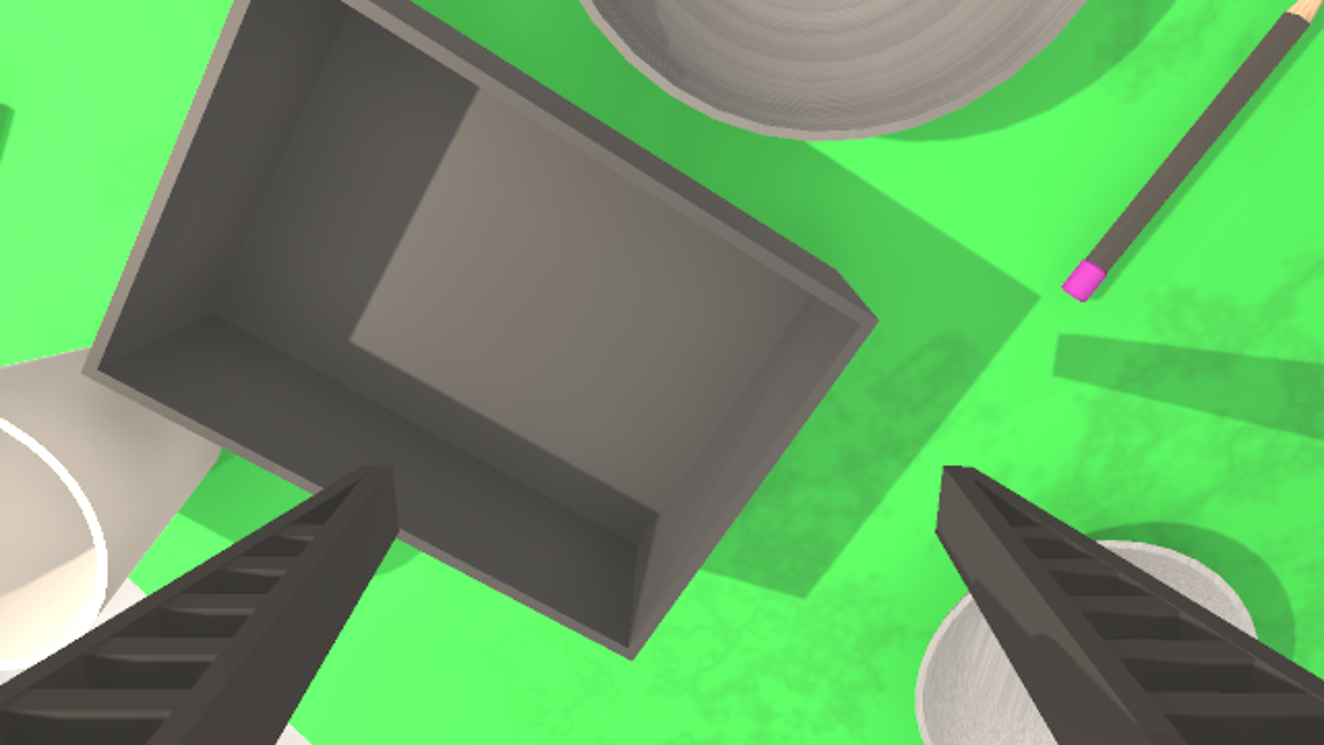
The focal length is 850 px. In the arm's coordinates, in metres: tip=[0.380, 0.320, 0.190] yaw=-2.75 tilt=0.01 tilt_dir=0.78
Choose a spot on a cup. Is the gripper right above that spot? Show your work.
Cup: at (110, 483)
Going straight down, the gripper lands at: (672, 278)
Offset right in the image ~ -0.168 m
Offset up in the image ~ -0.045 m
Image right, in the arm's axes = (cos(yaw), sin(yaw)) = (cos(-2.75), sin(-2.75)) = (-0.924, -0.382)
Image up, in the arm's axes = (-sin(yaw), cos(yaw)) = (0.382, -0.924)
Move = offset right * image right + offset up * image up = -0.168 * (-0.924, -0.382) + (-0.045) * (0.382, -0.924) = (0.138, 0.106) m
Goal = tip + move = (0.380, 0.320) + (0.138, 0.106) = (0.518, 0.426) m
Length of the move = sqrt(0.138**2 + 0.106**2) = 0.174 m
Lined up (within 0.02 m)? 0.174 >= 0.02, so no
